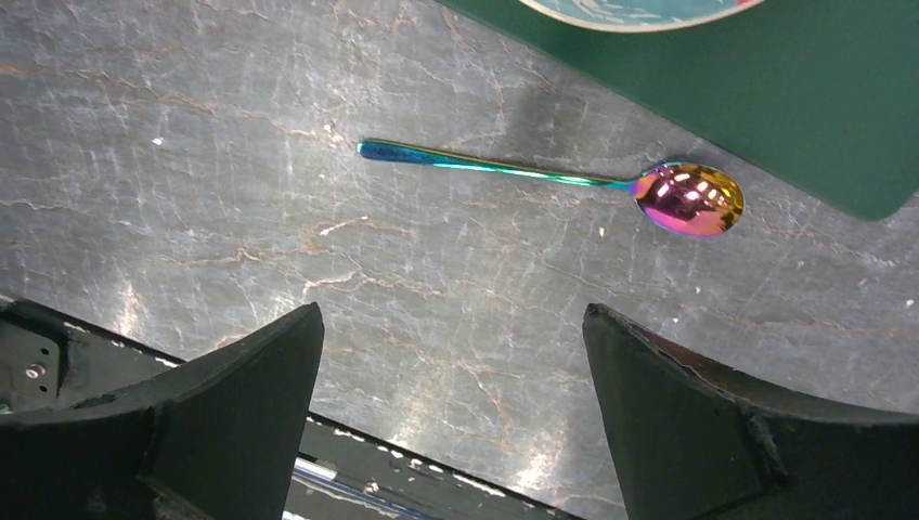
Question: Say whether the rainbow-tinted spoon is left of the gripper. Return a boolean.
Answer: False

